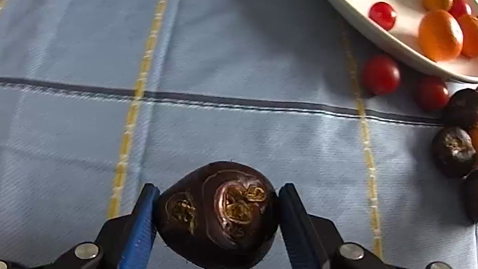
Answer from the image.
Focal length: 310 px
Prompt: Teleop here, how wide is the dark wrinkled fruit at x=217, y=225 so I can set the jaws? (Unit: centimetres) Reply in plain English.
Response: In reality, the dark wrinkled fruit at x=217, y=225 is 4.4 cm wide.

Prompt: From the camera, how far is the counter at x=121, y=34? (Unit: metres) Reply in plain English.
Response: The distance between the lens and the counter at x=121, y=34 is 0.226 m.

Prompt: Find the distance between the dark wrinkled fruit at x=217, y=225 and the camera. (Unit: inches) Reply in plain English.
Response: The dark wrinkled fruit at x=217, y=225 has a depth from the camera of 3.9 in.

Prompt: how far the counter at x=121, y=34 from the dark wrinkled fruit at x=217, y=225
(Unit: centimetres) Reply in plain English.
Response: The distance from the counter at x=121, y=34 to the dark wrinkled fruit at x=217, y=225 is 17.6 cm.

